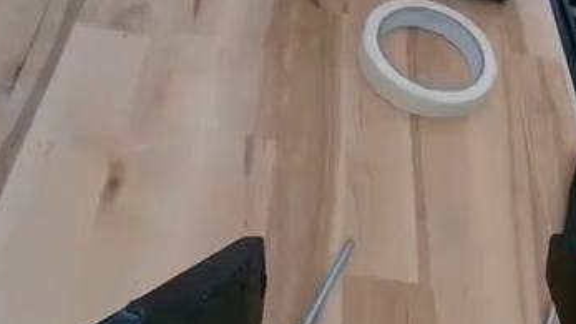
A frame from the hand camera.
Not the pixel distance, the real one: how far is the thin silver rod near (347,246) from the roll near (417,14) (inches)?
7.8 inches

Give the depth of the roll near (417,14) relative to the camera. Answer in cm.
40.5 centimetres

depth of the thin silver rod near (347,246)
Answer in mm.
301 millimetres

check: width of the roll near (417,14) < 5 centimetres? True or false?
false

